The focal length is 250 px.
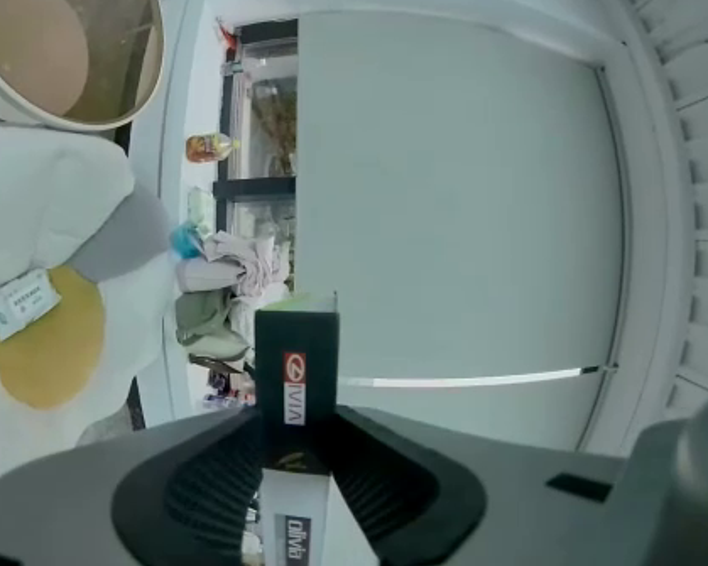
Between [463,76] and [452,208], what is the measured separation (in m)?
0.646

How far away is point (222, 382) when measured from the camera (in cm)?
104.5

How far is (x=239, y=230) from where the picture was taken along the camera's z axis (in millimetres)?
1153

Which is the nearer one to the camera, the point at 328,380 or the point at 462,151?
the point at 328,380

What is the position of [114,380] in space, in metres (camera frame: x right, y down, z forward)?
(-0.751, 0.327, 0.561)

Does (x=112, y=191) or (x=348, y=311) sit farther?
(x=348, y=311)

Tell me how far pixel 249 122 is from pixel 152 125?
65.6 centimetres

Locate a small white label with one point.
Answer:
(24,301)

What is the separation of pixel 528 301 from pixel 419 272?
546 mm

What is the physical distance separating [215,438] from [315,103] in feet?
3.907

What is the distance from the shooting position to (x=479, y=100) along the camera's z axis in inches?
39.13

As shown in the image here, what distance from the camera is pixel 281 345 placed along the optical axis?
0.318 ft

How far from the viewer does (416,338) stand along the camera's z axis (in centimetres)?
106.9

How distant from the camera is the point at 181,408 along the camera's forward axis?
0.826 meters

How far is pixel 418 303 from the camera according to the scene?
1.054 m

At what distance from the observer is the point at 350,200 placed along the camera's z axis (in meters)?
0.990

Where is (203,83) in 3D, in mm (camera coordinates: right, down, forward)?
(-592, -864, 789)

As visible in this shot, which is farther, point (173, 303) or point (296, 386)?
point (173, 303)

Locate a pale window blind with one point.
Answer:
(452,191)
